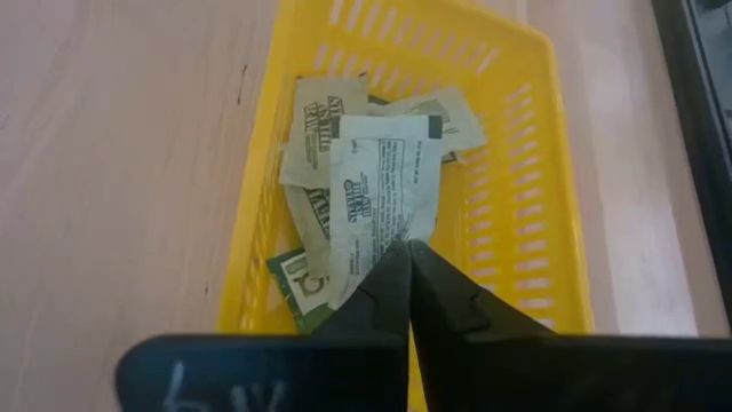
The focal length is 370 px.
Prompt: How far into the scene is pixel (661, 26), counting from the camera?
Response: That's 32.0 centimetres.

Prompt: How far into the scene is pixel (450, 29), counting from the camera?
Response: That's 15.0 centimetres.

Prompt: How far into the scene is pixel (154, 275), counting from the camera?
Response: That's 12.8 centimetres.

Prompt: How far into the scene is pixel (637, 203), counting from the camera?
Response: That's 23.8 centimetres.

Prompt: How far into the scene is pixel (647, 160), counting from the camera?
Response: That's 25.6 centimetres.

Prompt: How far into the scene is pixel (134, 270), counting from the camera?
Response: That's 12.6 centimetres.

